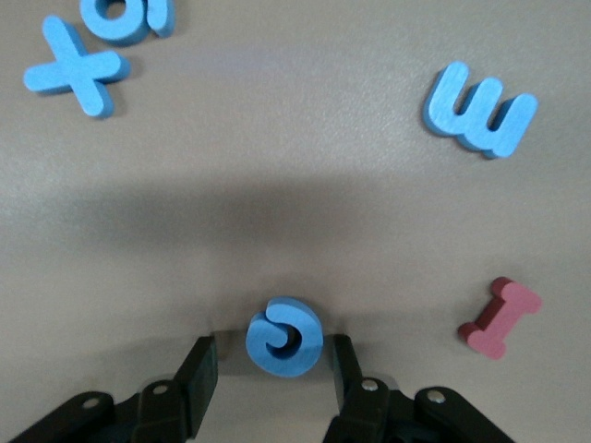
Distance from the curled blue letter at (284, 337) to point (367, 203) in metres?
0.065 m
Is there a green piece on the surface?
No, there isn't.
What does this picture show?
A black two-fingered gripper is positioned around a curled blue piece on a plain grey surface, with other blue pieces and a pinkish-red one nearby.
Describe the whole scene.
Several chunky letter-like pieces are spread out on a smooth greyish surface, most of them blue and one pinkish red. Two black gripper fingers reach in from the bottom edge, on either side of a curled blue piece. Soft shadows fall across the middle of the surface.
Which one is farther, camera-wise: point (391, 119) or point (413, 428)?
point (391, 119)
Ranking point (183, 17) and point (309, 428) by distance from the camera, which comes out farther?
point (309, 428)
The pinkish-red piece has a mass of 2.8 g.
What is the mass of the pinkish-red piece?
2.8 g
